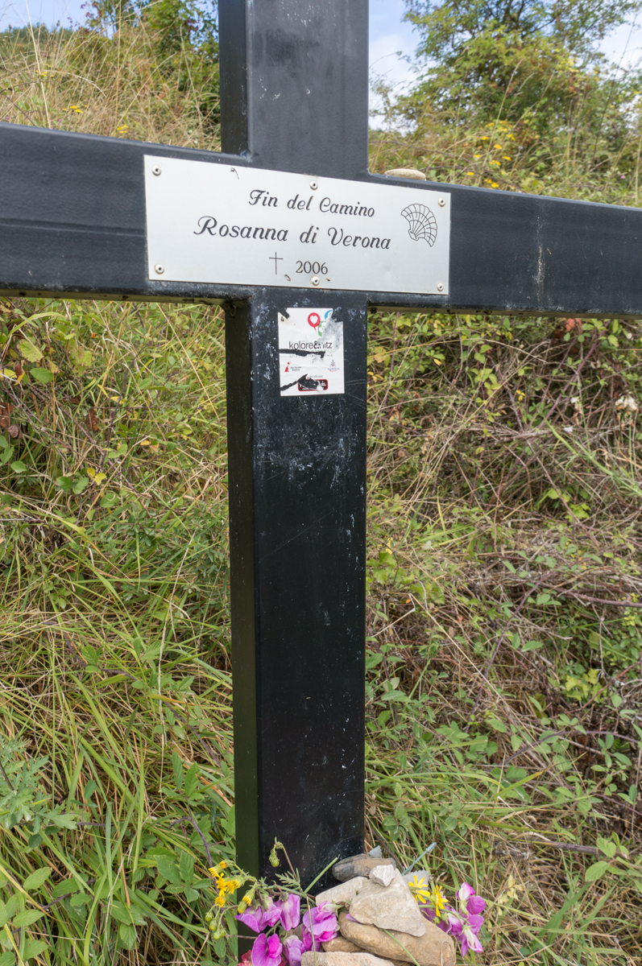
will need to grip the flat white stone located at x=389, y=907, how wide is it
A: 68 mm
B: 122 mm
A
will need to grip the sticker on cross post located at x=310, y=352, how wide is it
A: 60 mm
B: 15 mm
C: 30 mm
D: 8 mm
A
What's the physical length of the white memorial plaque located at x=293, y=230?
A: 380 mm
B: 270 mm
B
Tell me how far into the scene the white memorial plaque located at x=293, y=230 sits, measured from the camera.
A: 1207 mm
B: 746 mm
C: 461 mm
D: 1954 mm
B
